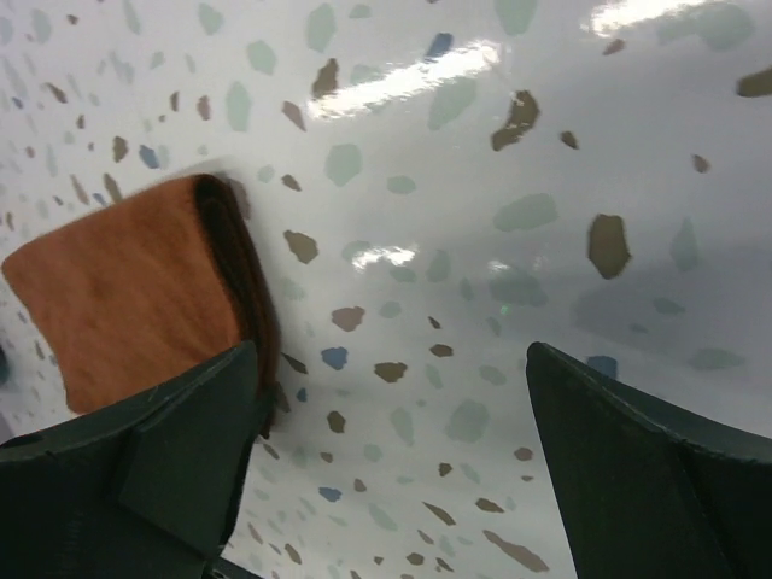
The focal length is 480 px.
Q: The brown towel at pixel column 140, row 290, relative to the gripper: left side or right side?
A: left
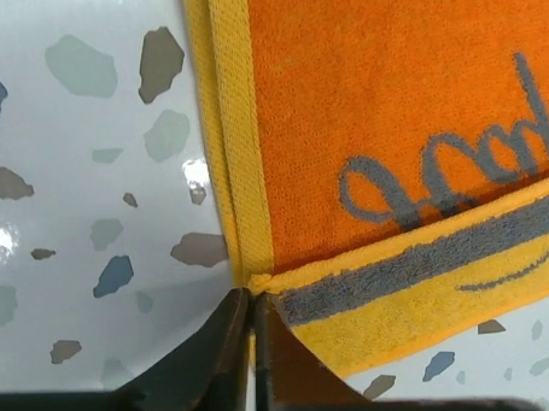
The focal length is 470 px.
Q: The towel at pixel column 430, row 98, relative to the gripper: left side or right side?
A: right
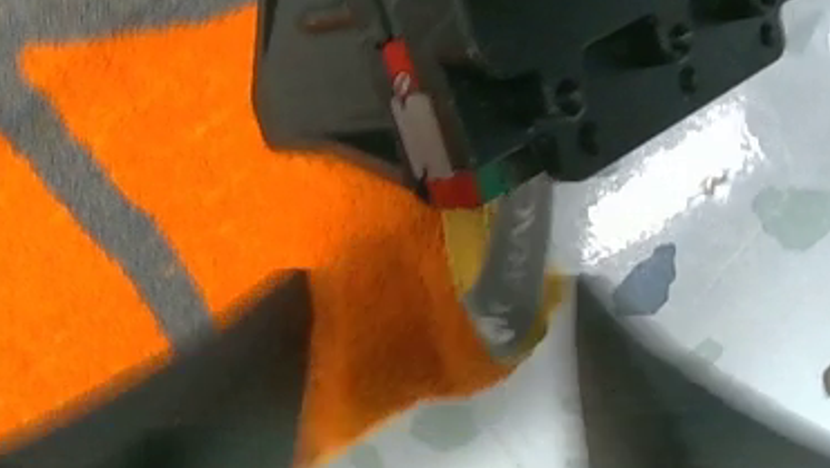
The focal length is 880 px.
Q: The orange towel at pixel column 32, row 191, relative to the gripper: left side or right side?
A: left
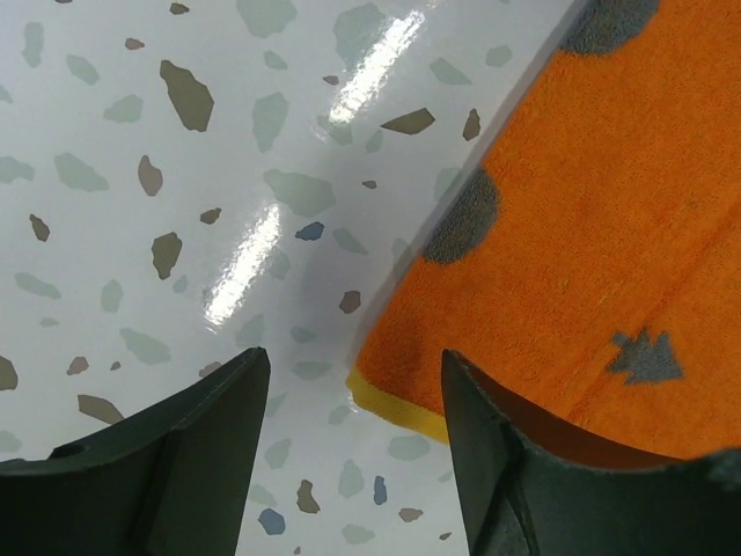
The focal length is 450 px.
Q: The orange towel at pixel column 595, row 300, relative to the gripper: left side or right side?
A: right
